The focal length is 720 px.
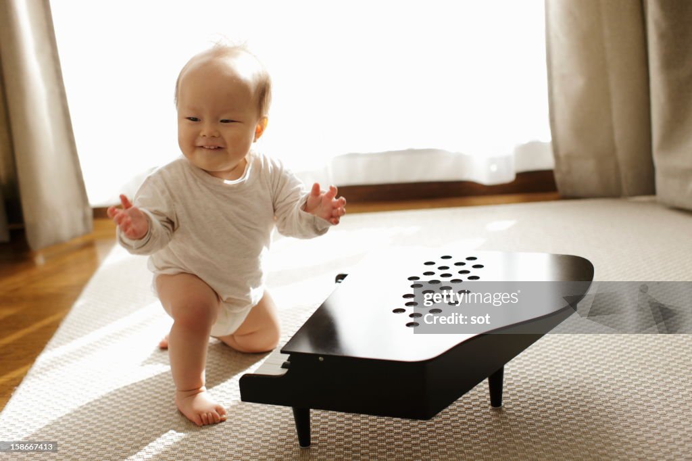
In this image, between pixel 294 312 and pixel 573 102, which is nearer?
pixel 294 312

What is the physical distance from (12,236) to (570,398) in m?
1.69

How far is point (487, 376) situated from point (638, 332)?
424 mm

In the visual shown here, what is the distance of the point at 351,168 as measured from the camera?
216 centimetres

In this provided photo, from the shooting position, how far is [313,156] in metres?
2.07

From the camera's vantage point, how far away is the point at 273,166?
1145 mm

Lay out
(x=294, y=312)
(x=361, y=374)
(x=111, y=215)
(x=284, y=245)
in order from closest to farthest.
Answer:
1. (x=361, y=374)
2. (x=111, y=215)
3. (x=294, y=312)
4. (x=284, y=245)

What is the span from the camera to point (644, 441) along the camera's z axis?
2.85 feet

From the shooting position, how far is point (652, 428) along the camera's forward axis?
895 mm

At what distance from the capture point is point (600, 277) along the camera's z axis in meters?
1.41

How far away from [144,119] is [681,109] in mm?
1433

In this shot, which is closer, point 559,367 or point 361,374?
point 361,374

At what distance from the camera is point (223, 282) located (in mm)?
1089

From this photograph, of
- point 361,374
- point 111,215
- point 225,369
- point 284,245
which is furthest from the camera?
point 284,245

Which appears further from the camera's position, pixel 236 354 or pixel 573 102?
pixel 573 102

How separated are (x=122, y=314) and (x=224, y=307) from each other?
0.40 m

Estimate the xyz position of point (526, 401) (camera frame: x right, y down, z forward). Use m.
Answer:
(0.25, 0.24, 0.99)

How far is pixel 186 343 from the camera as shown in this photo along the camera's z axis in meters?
1.02

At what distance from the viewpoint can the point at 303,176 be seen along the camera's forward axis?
2082 millimetres

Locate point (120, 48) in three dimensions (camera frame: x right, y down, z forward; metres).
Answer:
(-0.63, -0.51, 2.00)

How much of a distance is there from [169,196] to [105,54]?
1114mm

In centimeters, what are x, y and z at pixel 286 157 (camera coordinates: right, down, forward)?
(-17, -21, 209)

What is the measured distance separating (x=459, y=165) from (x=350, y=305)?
1277 mm
